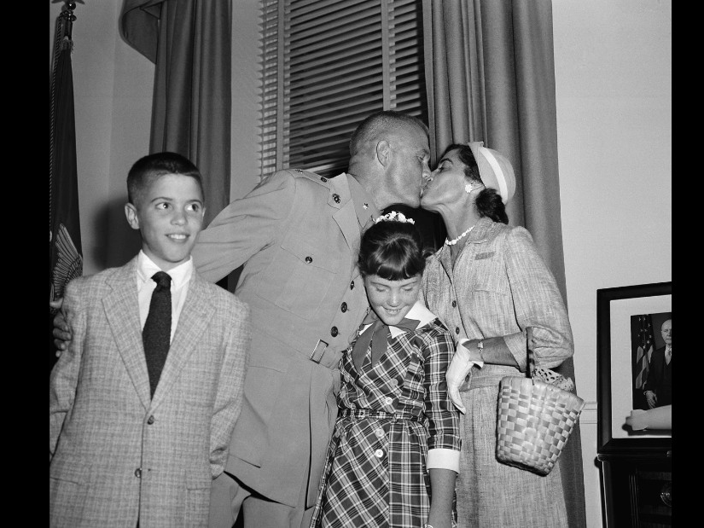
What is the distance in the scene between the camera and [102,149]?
2.25m

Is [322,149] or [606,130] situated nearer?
[606,130]

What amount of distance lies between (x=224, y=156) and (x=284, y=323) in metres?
0.92

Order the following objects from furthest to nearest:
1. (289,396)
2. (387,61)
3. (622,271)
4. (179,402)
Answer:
(387,61) → (622,271) → (289,396) → (179,402)

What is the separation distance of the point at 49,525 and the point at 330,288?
0.89 metres

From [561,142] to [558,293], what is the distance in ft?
2.39

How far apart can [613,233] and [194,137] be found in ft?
4.67

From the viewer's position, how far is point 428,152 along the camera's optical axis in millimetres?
2423

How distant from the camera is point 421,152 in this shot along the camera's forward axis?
239 centimetres

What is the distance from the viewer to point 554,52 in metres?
2.62

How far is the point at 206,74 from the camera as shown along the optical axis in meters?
2.71

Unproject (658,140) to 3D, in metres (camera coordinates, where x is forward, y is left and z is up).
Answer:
(2.42, -0.95, 0.38)

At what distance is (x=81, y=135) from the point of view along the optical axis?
87.4 inches

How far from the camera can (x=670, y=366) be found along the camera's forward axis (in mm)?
2385

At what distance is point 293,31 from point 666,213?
54.6 inches

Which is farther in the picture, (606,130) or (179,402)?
(606,130)

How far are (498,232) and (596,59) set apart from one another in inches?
28.4

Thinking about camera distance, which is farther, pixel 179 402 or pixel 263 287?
pixel 263 287

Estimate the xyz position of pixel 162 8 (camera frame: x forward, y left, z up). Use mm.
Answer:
(2728, 657, 888)

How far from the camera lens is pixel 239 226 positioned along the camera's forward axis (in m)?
2.08

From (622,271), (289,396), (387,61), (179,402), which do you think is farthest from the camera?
(387,61)

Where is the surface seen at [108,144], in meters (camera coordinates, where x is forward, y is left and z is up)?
(2.28, 0.70, 0.35)

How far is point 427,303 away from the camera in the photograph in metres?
2.28
